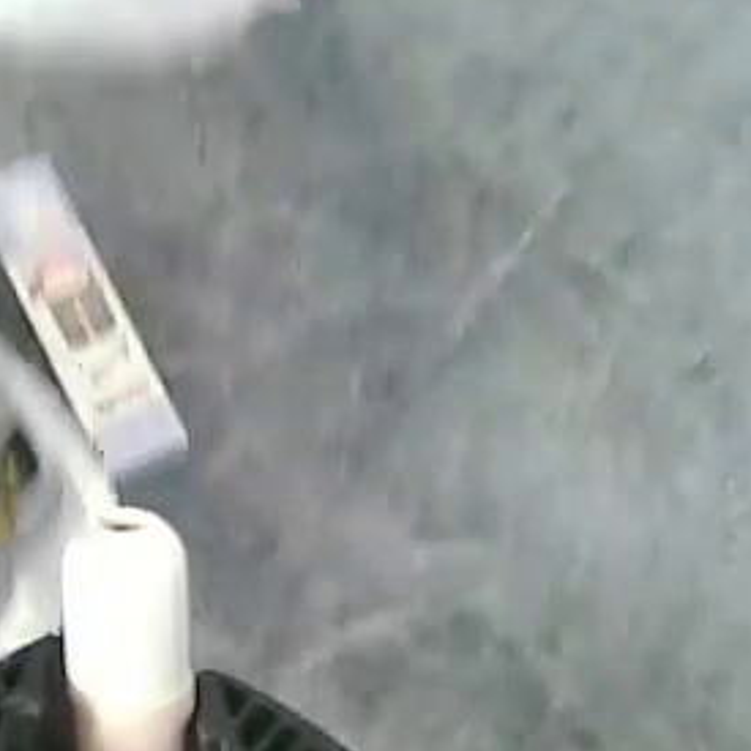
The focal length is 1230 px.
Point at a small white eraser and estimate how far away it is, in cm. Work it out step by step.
Position in the image: (42, 247)
Edge pixels: (39, 338), (119, 298)
Apparent size = √((119 - 39)² + (338 - 298)²) = 89 px
Actual size ≈ 1.7 cm
Distance = focal length · actual size / apparent size = 1230 · 1.7 / 89 = 23.5 cm
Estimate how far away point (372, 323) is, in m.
0.243
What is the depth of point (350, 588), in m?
0.231
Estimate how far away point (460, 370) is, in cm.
24.0
